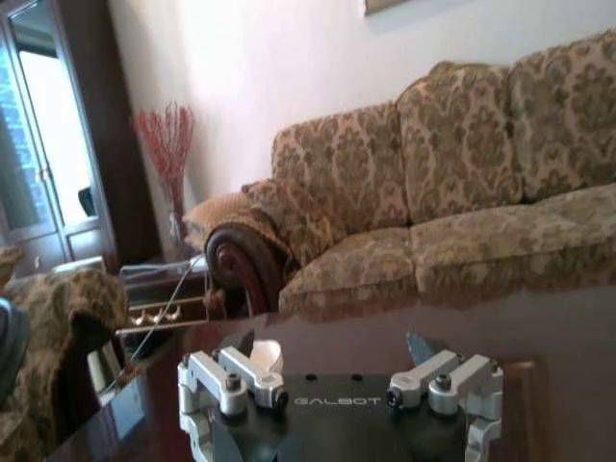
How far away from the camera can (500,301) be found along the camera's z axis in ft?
1.971

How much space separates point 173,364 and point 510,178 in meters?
1.570

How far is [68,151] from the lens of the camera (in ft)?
7.001

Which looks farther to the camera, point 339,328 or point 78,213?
point 78,213

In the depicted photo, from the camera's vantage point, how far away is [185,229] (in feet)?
7.433

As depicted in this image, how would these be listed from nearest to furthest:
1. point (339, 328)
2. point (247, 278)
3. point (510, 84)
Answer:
point (339, 328)
point (247, 278)
point (510, 84)

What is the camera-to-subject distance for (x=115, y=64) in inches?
91.17

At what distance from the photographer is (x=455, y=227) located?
1325 millimetres

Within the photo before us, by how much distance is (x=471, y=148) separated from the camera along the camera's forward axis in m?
1.559

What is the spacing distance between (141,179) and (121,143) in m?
0.239

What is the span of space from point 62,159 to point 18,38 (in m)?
0.621

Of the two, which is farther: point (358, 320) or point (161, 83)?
point (161, 83)

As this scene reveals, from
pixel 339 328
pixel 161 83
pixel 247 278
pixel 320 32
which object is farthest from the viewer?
pixel 161 83

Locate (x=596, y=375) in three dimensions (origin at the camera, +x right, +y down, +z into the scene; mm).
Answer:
(359, 132, 387)

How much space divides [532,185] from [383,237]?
0.732 m

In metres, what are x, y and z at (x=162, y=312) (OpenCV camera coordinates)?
(-0.750, 0.293, 1.591)

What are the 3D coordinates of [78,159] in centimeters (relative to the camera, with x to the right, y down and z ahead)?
(-156.3, -38.8, 210.9)

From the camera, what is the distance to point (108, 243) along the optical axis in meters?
2.146

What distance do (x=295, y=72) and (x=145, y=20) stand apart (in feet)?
3.932

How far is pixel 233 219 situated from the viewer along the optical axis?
1.362 m

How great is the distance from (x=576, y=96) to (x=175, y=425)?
72.16 inches

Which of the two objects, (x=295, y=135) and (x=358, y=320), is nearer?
(x=358, y=320)

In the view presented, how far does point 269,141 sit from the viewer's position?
2.183 meters
